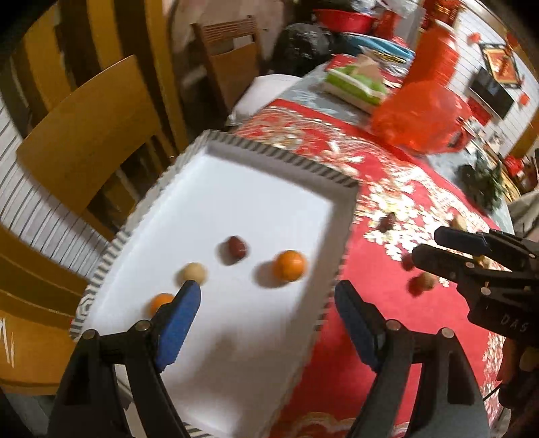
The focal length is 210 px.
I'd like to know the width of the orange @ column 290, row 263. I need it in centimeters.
Best guess: 2.9 cm.
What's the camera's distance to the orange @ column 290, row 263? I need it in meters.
0.187 m, roughly.
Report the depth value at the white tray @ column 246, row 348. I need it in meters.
The camera is 0.174 m from the white tray @ column 246, row 348.
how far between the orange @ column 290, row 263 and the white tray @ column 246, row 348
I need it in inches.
roughly 3.7 in
